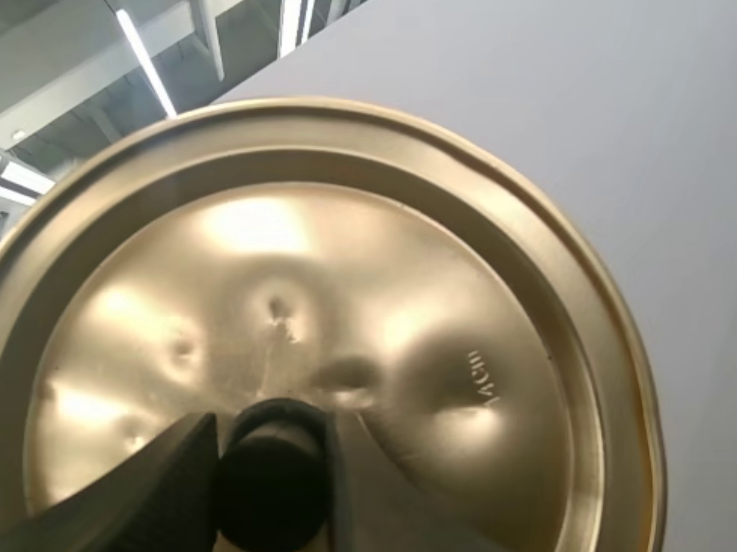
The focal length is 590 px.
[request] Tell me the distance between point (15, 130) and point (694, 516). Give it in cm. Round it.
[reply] 201
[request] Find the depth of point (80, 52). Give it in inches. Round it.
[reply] 70
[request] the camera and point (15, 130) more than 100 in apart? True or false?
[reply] false
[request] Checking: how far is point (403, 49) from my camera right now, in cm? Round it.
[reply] 49
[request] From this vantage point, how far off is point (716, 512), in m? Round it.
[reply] 0.54
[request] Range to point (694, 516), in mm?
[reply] 538
